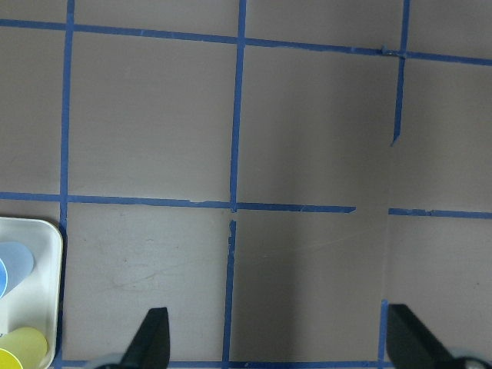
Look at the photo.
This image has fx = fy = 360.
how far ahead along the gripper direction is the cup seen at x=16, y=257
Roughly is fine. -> ~29 cm
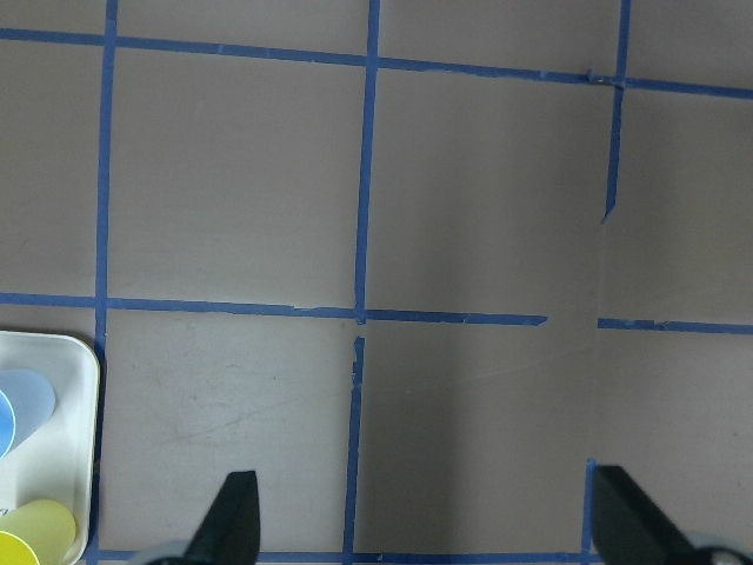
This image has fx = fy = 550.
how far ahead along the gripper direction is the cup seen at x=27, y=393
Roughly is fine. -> ~29 cm
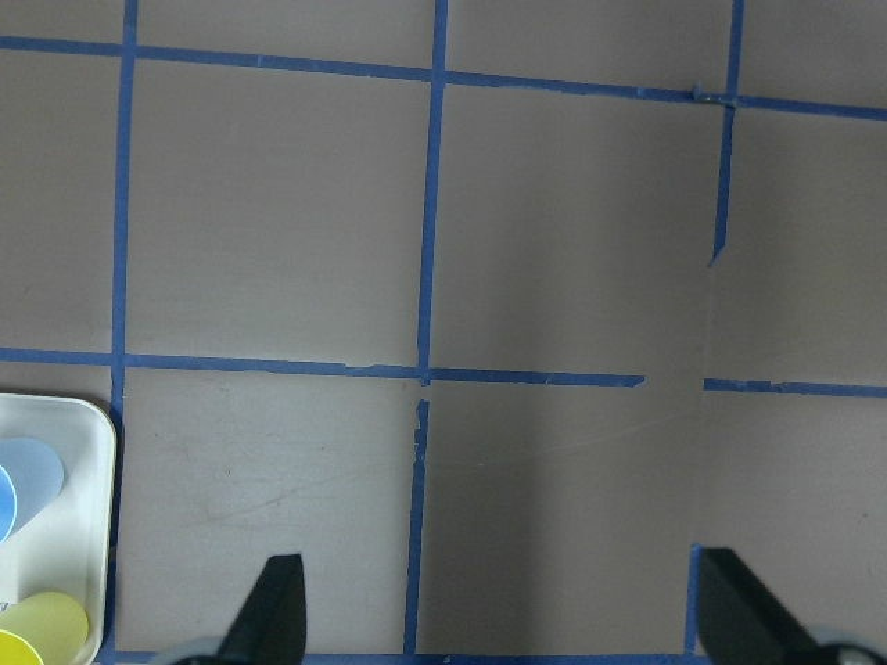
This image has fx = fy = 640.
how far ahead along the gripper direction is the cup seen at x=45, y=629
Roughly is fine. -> ~27 cm
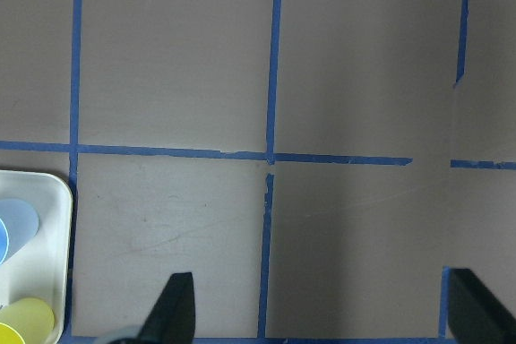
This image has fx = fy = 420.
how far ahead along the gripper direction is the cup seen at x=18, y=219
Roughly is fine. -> ~29 cm
